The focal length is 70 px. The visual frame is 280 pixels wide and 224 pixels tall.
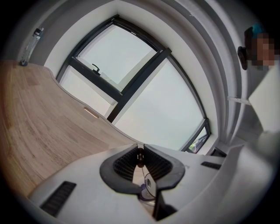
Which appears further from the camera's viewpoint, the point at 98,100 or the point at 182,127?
the point at 182,127

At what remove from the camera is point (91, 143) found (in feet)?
0.680

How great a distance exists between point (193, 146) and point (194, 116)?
119.5 cm

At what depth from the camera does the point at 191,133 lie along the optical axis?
1.266m

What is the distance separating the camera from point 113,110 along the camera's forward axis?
0.698 meters

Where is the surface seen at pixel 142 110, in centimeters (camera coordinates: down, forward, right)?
(-1.9, 87.7, 2.9)

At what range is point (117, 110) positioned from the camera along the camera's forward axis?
2.316ft

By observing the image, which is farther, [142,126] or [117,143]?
[142,126]

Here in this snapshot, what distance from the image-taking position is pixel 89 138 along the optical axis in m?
0.219

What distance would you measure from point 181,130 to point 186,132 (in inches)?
7.58

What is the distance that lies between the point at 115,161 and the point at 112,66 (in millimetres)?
898

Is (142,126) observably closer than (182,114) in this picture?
Yes

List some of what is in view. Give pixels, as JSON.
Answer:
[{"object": "cup", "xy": [148, 189]}]

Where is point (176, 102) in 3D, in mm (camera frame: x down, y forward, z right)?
(-147, 958, 571)

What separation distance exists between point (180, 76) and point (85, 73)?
1.283 meters

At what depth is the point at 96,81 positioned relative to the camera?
0.626 metres

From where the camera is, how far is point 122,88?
735 millimetres

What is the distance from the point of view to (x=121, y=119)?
2.799 ft
